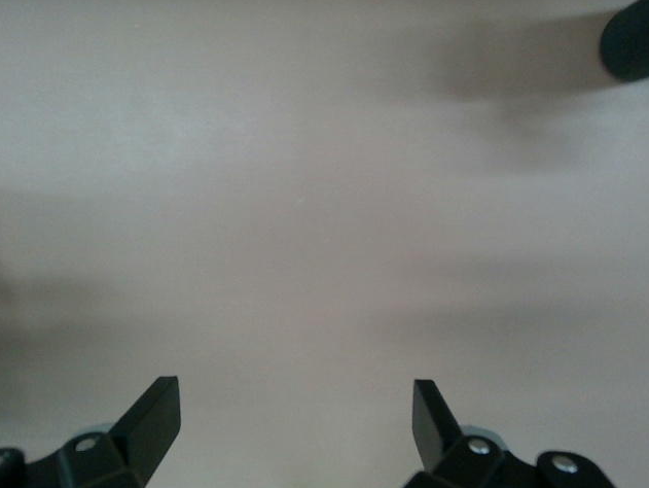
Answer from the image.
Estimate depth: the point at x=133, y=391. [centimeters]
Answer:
about 62.0 centimetres
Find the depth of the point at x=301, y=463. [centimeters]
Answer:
about 63.4 centimetres
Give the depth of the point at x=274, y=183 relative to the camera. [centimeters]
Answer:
about 55.8 centimetres
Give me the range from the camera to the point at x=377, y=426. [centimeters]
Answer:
about 61.9 centimetres
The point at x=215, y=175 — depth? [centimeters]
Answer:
about 55.9 centimetres
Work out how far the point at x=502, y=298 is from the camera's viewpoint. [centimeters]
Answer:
about 57.8 centimetres
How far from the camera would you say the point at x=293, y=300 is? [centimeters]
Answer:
about 58.7 centimetres
